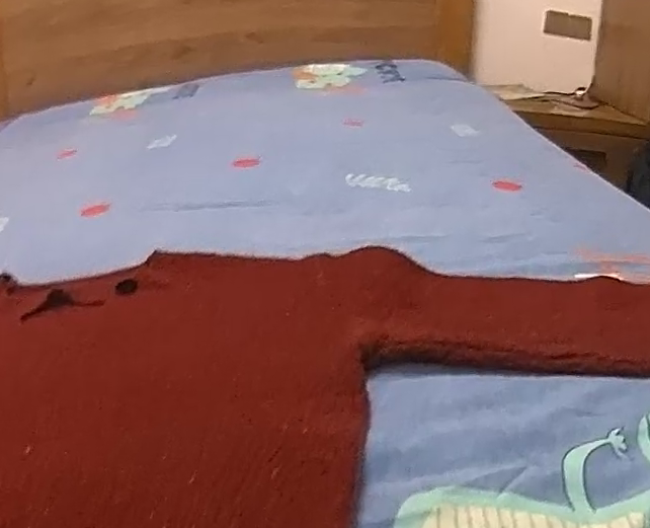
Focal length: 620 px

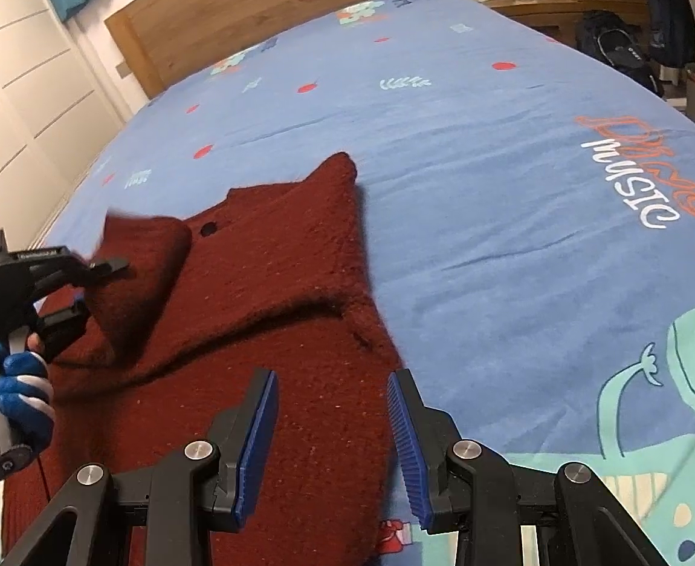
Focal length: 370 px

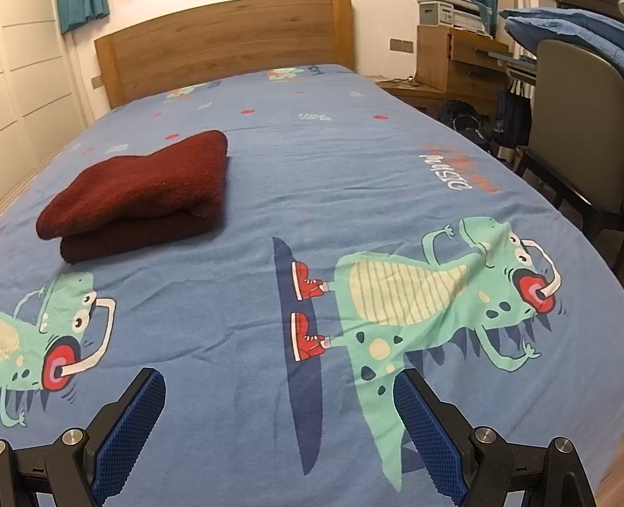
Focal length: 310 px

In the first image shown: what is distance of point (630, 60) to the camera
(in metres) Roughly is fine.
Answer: Judging by eye, point (630, 60) is 1.72 metres from the camera.
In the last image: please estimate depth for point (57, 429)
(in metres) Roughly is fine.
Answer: Looking through the camera, point (57, 429) is about 0.18 metres away.
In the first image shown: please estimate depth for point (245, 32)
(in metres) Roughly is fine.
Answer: Relative to the camera, point (245, 32) sits at a depth of 1.86 metres.
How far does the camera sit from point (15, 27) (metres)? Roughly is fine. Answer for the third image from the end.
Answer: Measured from the camera, point (15, 27) is 1.78 metres away.
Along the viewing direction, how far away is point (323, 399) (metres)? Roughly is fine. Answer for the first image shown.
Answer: The z-distance from the camera to point (323, 399) is 0.40 metres.
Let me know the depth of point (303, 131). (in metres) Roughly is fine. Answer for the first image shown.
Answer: Point (303, 131) sits 1.14 metres from the camera.
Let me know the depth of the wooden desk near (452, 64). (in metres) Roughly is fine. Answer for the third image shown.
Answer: The distance between the camera and the wooden desk near (452, 64) comes out to 1.39 metres.
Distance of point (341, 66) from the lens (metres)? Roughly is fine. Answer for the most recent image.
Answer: The depth of point (341, 66) is 1.58 metres.
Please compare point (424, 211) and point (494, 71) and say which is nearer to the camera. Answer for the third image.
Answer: Comparing point (424, 211) and point (494, 71), the smaller distance from the camera belongs to point (424, 211).
